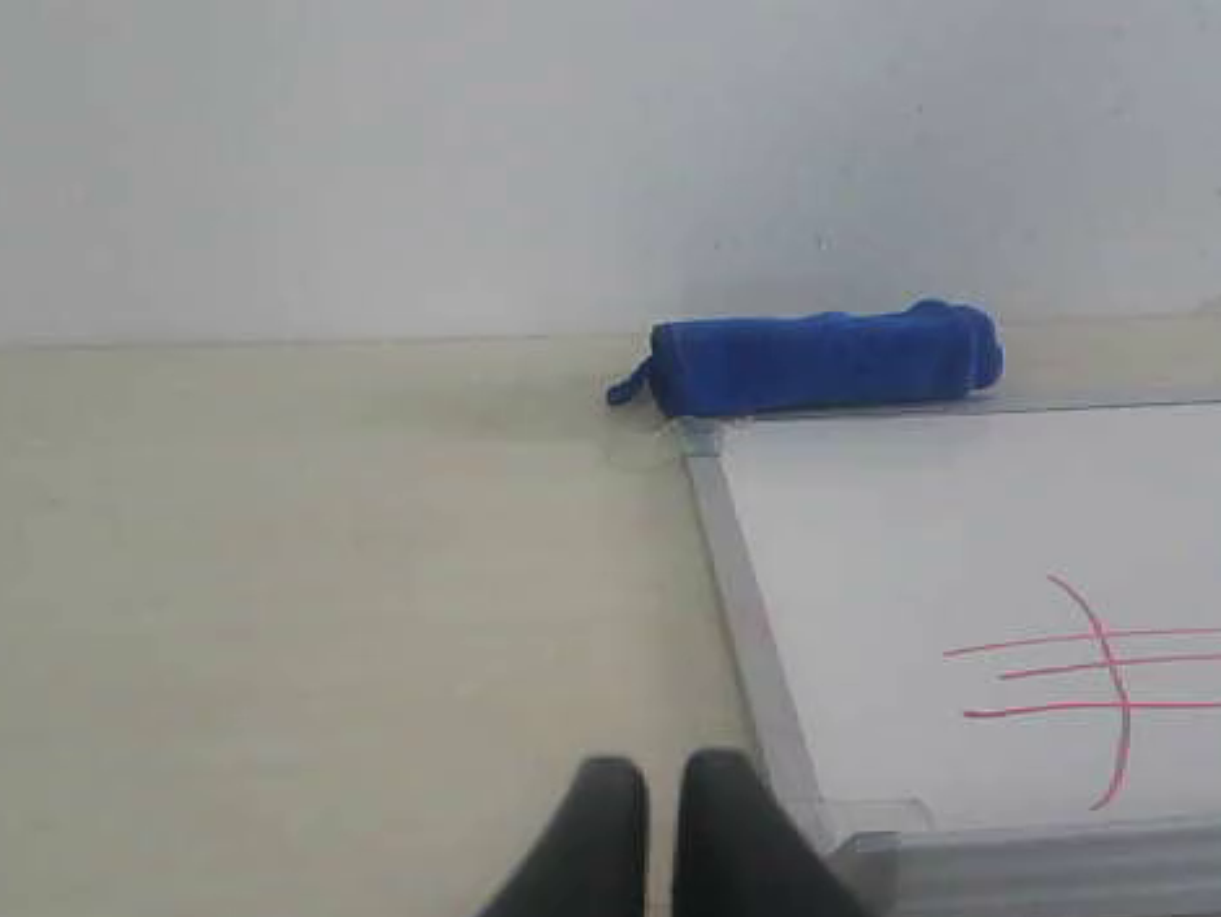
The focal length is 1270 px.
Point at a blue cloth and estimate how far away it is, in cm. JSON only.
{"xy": [936, 351], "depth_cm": 57.3}
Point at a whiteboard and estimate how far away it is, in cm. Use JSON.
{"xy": [1196, 611], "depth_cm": 46.0}
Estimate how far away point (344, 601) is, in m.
0.467
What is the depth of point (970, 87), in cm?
62.0
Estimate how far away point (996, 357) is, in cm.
58.8
